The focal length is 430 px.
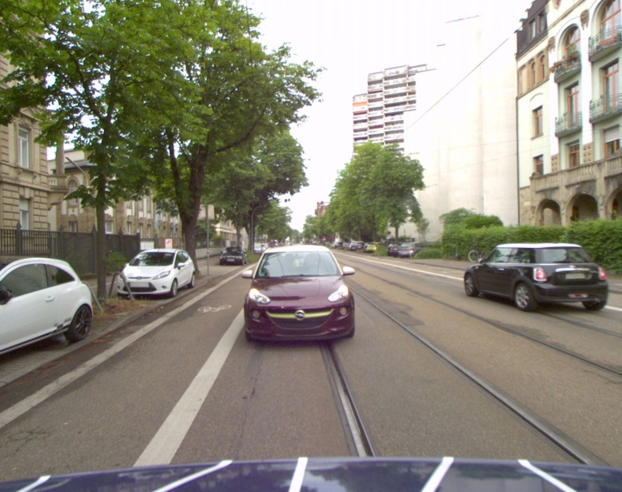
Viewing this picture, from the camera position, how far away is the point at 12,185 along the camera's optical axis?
71.5 feet

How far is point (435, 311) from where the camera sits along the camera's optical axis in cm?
962

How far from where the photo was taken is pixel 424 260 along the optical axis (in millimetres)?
31529

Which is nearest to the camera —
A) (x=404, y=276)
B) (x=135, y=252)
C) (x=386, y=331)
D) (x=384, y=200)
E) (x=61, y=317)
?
(x=61, y=317)

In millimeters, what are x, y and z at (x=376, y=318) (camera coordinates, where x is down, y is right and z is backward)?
(1500, 1354, -8955)

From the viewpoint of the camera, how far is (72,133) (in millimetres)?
9272

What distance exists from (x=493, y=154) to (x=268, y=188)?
73.8 ft

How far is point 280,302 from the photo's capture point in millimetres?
6291

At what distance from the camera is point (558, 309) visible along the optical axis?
778cm

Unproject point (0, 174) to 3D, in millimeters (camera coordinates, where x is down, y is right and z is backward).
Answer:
(-3522, -15293, -20872)

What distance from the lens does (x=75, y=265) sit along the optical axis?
16932mm

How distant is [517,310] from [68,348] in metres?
8.94

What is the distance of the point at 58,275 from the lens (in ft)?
22.9

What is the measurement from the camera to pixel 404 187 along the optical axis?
4931 centimetres

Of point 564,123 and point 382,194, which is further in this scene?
point 382,194

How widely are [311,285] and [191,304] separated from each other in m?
6.43

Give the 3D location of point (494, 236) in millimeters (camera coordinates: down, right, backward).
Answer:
(-561, 10424, -24571)

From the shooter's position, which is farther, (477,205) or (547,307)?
(477,205)

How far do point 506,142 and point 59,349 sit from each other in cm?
4006

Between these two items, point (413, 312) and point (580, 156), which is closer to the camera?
point (413, 312)

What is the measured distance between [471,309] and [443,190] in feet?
151

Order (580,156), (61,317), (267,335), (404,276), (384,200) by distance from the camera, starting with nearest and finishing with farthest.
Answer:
(267,335) < (61,317) < (404,276) < (580,156) < (384,200)

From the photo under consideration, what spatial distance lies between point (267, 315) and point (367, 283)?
33.1 ft
